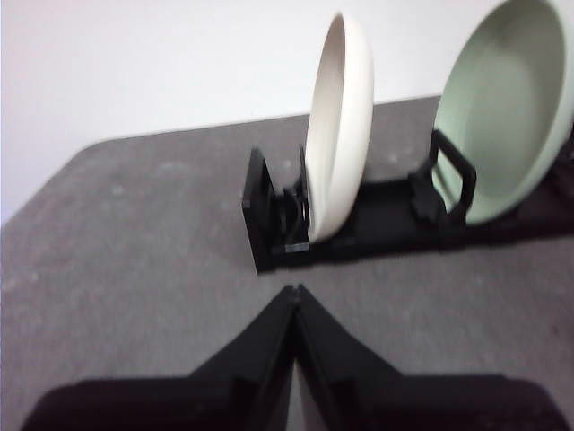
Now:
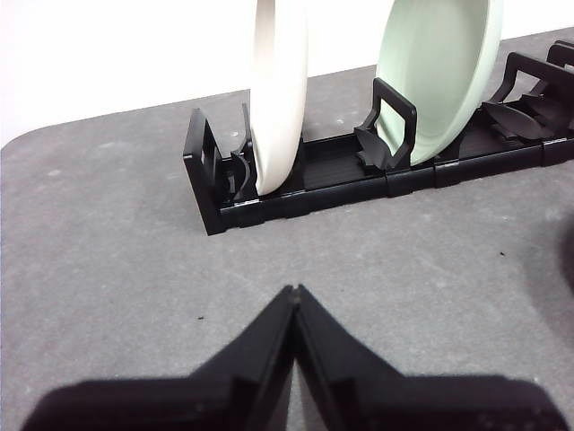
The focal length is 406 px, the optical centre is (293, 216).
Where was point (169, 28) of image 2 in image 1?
[233, 55]
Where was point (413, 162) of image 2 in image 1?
[468, 222]
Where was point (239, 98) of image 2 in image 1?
[294, 125]
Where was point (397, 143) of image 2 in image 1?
[453, 197]
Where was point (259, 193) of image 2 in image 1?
[311, 241]
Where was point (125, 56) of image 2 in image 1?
[189, 79]
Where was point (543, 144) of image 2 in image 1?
out of view
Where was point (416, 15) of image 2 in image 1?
[482, 69]
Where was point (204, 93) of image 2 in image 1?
[261, 117]
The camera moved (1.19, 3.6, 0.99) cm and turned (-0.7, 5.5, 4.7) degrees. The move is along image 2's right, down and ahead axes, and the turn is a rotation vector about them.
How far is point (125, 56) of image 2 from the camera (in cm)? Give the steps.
In image 1: (189, 79)
Lens distortion: small
Corrected for the turn = (189, 79) rotated by (0.7, -5.5, -4.7) degrees = (134, 80)
Parallax in y = 80 - 56 = 24 px
Pixels from centre = 80 - 216 = -136 px
Depth = (focal length * move down - pixels from centre * move ahead) / parallax = (406 * 3.6 - (-136) * 0.99) / 24 = (1461.6 - (-134.64)) / 24 = 1596.24 / 24 = 66.5 cm
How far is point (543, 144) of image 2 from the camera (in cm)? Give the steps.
In image 1: out of view, so can't triangulate
Depth by eye ~ 37.1 cm
